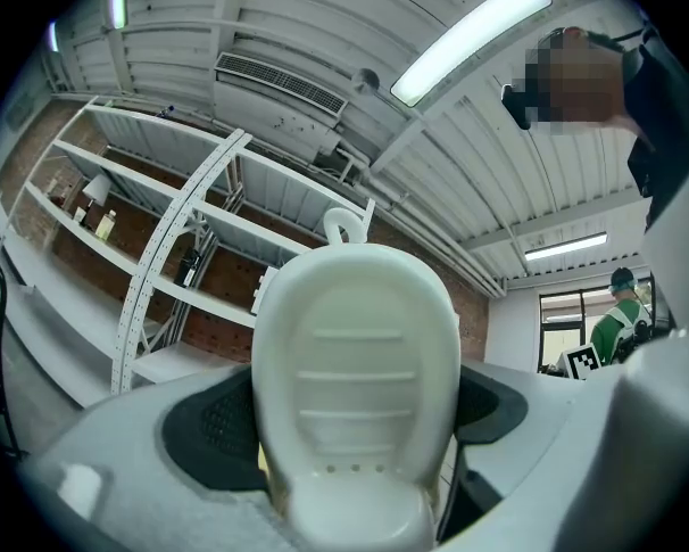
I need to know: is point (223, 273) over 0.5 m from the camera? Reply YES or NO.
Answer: YES.
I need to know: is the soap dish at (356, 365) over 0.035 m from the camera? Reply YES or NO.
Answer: YES.
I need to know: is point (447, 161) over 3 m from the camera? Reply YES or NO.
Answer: NO.
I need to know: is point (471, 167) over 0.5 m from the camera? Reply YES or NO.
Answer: YES.
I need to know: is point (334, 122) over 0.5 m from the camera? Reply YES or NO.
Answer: YES.
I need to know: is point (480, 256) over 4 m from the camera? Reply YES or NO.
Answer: NO.
